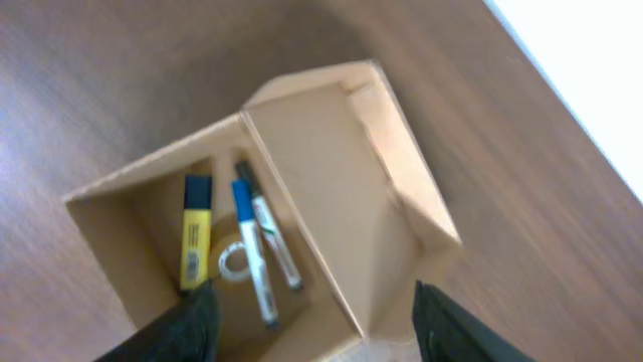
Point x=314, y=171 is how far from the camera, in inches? Around 10.0in.
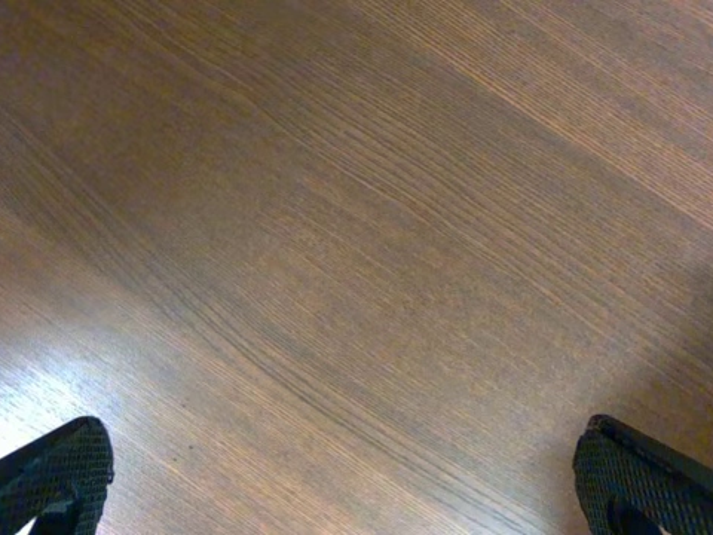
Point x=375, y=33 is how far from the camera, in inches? Around 14.2in.
